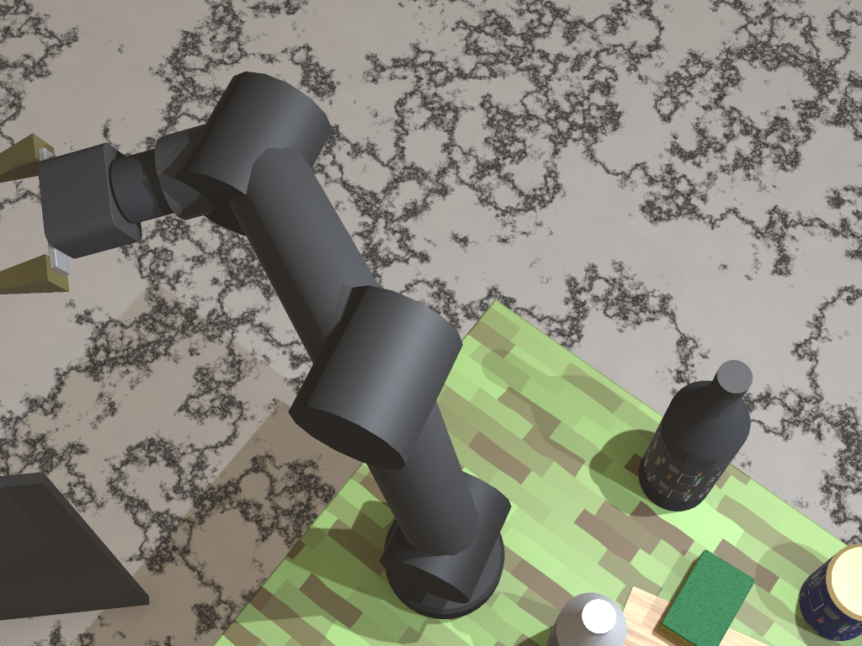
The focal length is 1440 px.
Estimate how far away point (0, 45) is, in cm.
277.5
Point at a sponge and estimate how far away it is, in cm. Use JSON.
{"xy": [706, 602], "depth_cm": 140.9}
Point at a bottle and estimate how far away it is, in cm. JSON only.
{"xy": [697, 439], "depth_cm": 129.2}
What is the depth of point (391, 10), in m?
2.814
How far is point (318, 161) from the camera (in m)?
2.687
